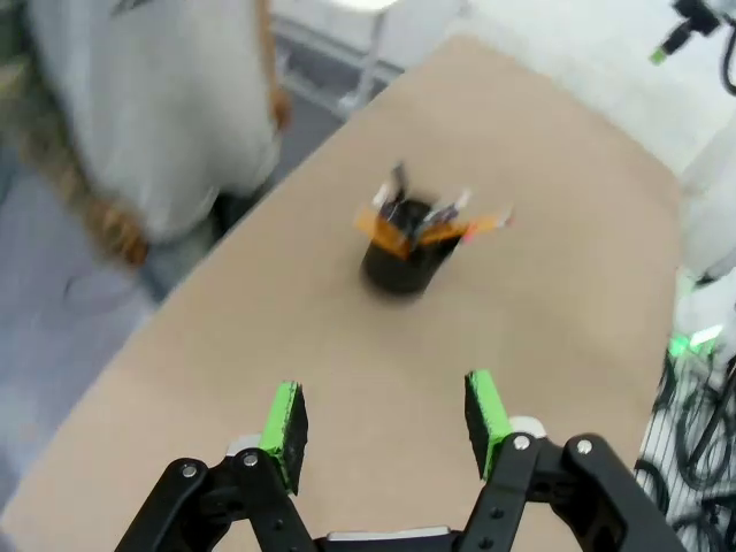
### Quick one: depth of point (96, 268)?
4.2 feet.

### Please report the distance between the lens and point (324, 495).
1.2 feet.

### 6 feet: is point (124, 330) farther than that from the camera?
No.

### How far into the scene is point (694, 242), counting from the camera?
5.5 feet.

